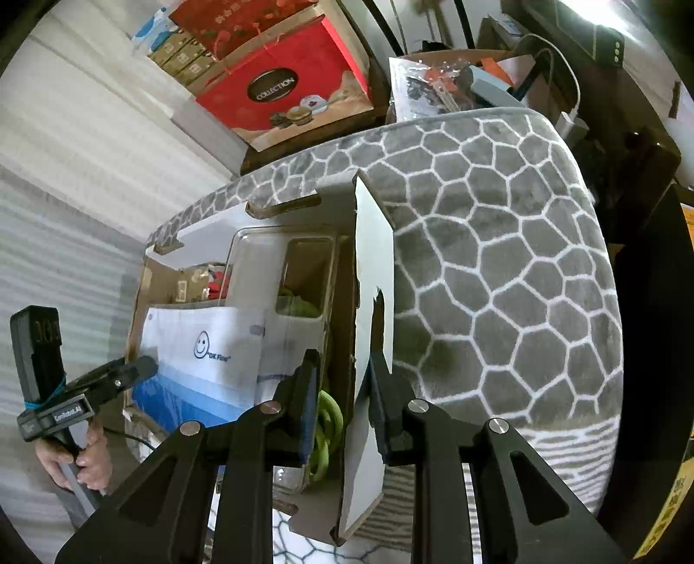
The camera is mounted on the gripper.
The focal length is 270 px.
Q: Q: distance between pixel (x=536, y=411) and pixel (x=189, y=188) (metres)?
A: Approx. 0.673m
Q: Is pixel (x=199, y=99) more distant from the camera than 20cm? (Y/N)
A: Y
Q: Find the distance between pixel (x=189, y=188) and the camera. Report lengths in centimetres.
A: Approx. 50.6cm
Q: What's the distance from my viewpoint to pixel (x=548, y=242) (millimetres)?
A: Approx. 129mm
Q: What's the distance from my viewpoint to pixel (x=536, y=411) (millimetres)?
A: Approx. 108mm
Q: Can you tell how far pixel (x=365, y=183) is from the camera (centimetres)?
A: Approx. 13.0cm
